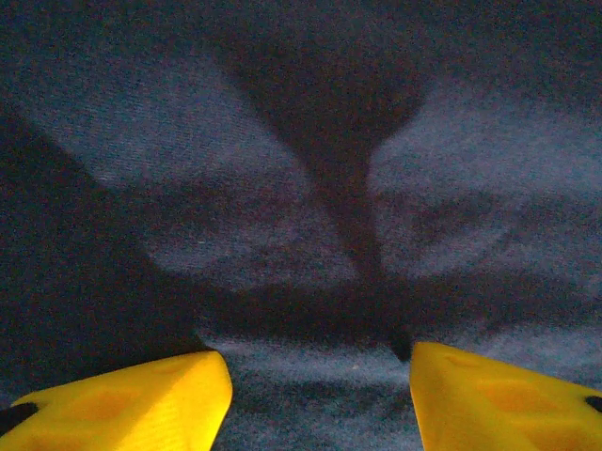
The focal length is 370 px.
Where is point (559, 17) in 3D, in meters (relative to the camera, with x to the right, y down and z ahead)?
(0.060, -0.048, 0.085)

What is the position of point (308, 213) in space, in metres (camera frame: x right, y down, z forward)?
(0.002, -0.003, 0.083)

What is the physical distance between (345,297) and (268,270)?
0.020 m

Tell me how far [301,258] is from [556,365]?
8.6 cm

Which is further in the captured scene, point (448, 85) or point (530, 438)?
point (448, 85)

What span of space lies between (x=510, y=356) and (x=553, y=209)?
0.141ft

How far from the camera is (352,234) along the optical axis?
8.6 centimetres

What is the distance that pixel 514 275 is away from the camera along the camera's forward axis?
0.322ft

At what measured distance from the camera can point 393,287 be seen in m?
0.091

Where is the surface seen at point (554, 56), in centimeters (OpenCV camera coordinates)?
(6.0, -4.0, 8.7)

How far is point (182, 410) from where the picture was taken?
0.247 ft

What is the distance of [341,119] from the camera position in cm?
8.0

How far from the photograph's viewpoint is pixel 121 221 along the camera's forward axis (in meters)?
0.075

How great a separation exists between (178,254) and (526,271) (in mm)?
89

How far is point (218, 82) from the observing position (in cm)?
7.3

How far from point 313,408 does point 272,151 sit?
6.5 centimetres

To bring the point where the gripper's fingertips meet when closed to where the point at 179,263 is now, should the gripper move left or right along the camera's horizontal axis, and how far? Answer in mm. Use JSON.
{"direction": "left", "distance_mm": 28}

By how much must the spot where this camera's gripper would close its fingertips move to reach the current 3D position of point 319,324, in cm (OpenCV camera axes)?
(0.3, -1.1, -0.5)

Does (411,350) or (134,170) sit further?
(411,350)

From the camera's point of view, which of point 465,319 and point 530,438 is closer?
point 530,438

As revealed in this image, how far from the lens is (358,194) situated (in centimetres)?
8.4

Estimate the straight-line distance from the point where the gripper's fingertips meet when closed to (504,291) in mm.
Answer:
56

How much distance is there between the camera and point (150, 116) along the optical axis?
7.2 cm

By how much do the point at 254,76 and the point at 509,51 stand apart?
2.33 inches
